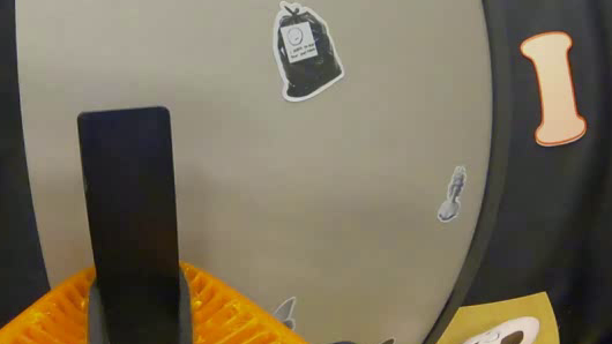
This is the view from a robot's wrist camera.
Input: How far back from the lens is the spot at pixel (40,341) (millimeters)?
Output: Maybe 79 mm.
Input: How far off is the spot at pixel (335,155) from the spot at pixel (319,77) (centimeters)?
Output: Estimated: 4.8 cm.
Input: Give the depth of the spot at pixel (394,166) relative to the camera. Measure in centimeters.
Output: I'd say 22.6 cm.
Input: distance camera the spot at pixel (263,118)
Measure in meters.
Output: The depth is 0.183 m.
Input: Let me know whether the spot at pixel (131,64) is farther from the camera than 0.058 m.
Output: Yep.
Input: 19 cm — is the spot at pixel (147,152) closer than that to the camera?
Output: Yep.
